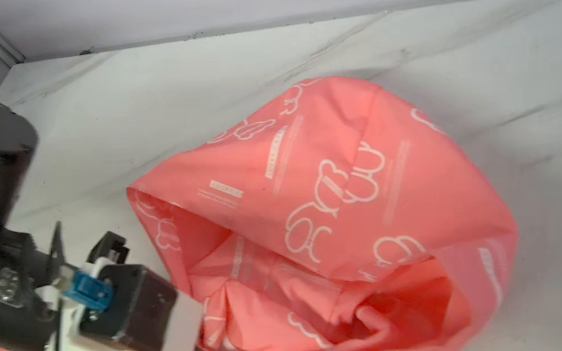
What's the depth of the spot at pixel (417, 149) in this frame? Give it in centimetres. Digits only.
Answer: 26.0
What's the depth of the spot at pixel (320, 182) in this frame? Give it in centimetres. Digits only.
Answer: 27.1
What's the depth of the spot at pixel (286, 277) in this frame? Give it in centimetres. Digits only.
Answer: 27.4
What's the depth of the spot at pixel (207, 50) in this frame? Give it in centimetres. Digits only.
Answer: 48.4
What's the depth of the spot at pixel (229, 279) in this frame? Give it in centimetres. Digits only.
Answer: 27.5
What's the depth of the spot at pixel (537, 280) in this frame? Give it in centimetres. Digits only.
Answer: 25.2
